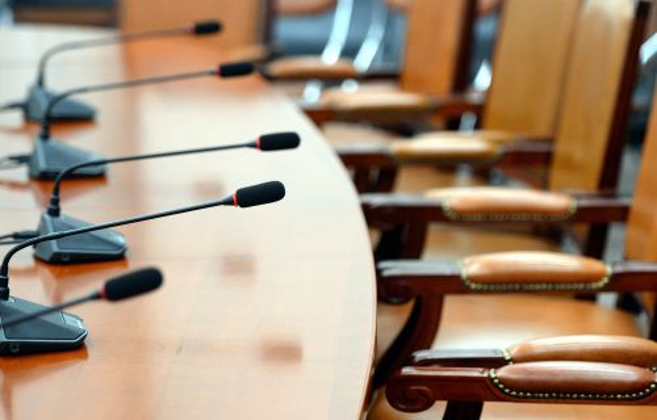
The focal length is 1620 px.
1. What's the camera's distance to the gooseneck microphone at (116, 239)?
7.2 feet, roughly.
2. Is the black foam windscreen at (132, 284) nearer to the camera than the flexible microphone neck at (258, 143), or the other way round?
The black foam windscreen is closer to the camera.
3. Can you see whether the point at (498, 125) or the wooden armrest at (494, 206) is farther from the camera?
That's the point at (498, 125).
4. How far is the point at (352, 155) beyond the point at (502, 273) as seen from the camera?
Around 2.2 feet deeper.
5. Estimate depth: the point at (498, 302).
8.7 feet, roughly.
